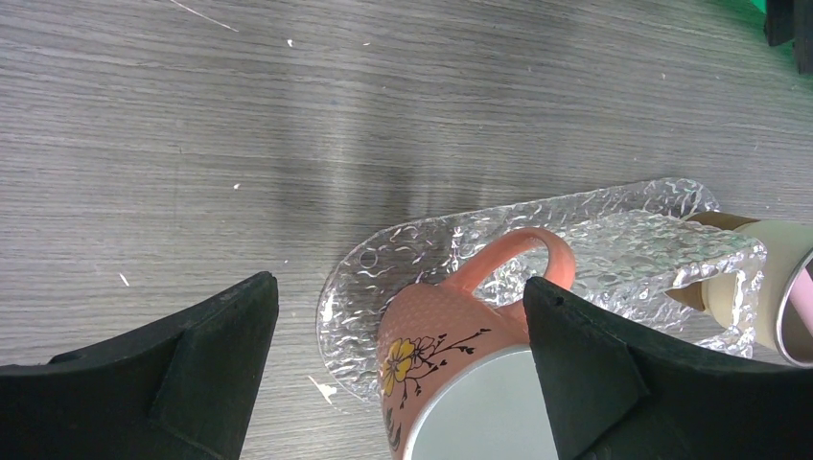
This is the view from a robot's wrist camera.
Question: How far to the side of the end effector does the steel-lined mug at pixel (452, 354) lie, in millimetres? Reply in plain English.
Answer: About 19 mm right, I think.

